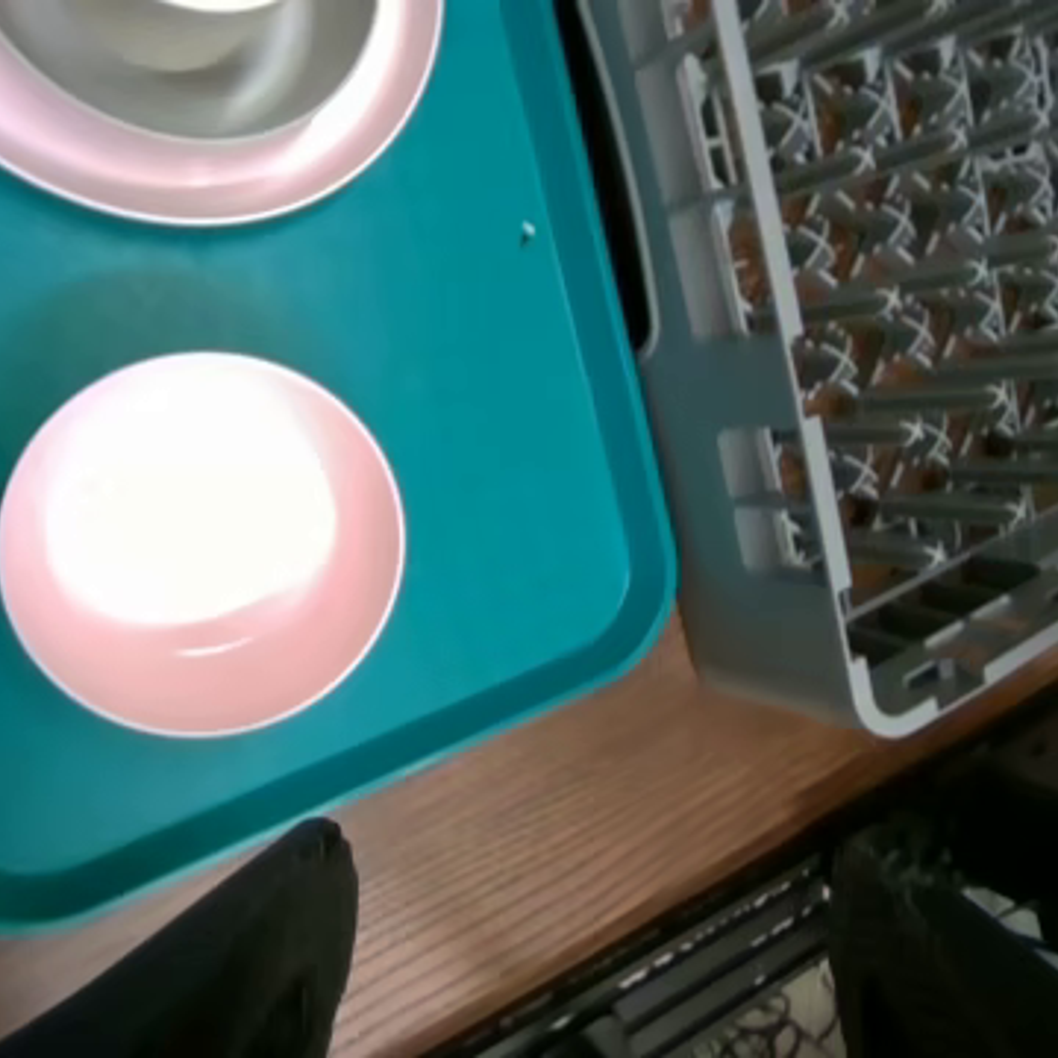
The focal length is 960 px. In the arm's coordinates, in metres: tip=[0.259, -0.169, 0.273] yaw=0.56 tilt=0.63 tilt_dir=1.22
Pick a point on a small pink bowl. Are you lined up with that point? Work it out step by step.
Small pink bowl: at (198, 548)
Going straight down, the gripper lands at: (206, 566)
Error right in the picture ~ -0.002 m
Error up in the picture ~ 0.006 m
Picture right, in the arm's axes = (cos(yaw), sin(yaw)) = (cos(0.56), sin(0.56)) = (0.847, 0.531)
Picture up, in the arm's axes = (-sin(yaw), cos(yaw)) = (-0.531, 0.847)
Move = error right * picture right + error up * picture up = -0.002 * (0.847, 0.531) + 0.006 * (-0.531, 0.847) = (-0.005, 0.004) m
New position = tip + move = (0.259, -0.169) + (-0.005, 0.004) = (0.254, -0.165) m
Length of the move = sqrt((-0.005)**2 + 0.004**2) = 0.006 m
Lined up (within 0.02 m)? 0.006 < 0.02, so yes
